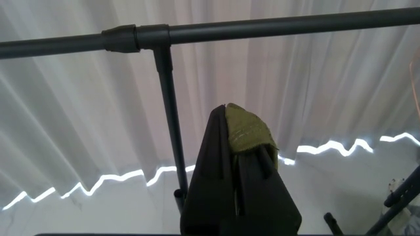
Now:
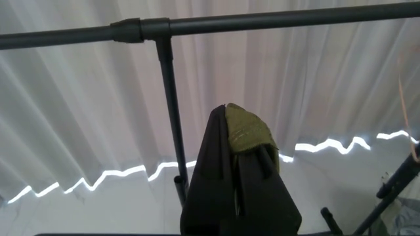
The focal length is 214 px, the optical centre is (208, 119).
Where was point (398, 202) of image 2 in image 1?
[406, 211]
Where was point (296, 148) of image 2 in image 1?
[298, 150]
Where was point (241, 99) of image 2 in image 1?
[242, 100]
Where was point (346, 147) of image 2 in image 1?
[347, 149]
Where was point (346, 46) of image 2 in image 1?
[350, 47]
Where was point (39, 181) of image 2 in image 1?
[34, 186]
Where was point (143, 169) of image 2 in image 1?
[141, 173]
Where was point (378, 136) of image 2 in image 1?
[381, 139]
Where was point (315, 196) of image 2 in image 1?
[318, 201]
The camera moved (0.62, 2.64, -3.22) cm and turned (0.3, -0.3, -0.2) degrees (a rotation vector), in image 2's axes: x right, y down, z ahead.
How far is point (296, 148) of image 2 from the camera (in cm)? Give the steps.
Same point in image 1: (298, 150)
Lens distortion: small
With the camera's turn undone = (298, 150) rotated by (-0.3, 0.3, 0.2) degrees = (299, 152)
Shift in y = 152 - 148 = 4 px, too small to triangulate
Depth ≈ 149.8 cm
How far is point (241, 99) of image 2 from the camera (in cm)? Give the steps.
Same point in image 1: (242, 100)
Lens distortion: small
With the camera's turn undone = (242, 100) rotated by (-0.3, 0.3, 0.2) degrees = (243, 101)
Shift in x = 243 - 241 = 2 px, too small to triangulate
Depth ≈ 118.1 cm
